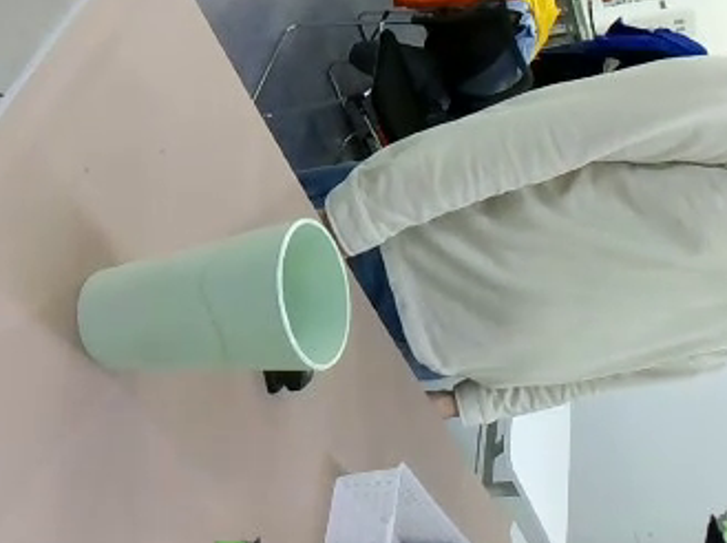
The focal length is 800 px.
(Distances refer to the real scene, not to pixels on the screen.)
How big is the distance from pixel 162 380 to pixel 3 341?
6.07 inches

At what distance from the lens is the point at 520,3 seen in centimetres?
275.8

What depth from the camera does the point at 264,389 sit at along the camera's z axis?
27.42 inches

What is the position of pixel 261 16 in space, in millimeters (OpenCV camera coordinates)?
(-363, -889, 2681)

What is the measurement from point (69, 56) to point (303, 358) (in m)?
0.27

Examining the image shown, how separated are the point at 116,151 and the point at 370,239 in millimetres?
443

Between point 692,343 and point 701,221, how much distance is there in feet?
0.59

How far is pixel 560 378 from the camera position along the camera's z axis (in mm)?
1049

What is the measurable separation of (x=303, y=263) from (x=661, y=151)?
0.53 metres

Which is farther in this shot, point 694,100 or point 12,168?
point 694,100

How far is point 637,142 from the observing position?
84.8 cm

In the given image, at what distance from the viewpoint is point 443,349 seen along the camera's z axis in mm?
1054

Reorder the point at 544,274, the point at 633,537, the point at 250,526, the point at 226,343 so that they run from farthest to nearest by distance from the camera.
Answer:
1. the point at 633,537
2. the point at 544,274
3. the point at 250,526
4. the point at 226,343

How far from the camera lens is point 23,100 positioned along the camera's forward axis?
1.544 ft

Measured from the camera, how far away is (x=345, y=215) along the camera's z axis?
0.94 metres

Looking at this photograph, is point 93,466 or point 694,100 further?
point 694,100

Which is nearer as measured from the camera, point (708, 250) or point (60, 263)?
point (60, 263)

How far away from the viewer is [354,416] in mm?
863

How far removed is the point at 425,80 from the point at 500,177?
2051mm

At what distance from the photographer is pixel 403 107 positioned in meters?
2.70

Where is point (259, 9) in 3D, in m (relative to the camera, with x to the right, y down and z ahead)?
(-0.370, -0.909, 2.667)

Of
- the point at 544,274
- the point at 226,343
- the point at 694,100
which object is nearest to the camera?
the point at 226,343

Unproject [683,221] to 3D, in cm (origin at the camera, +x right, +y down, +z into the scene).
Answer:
(36.9, -6.2, 87.2)
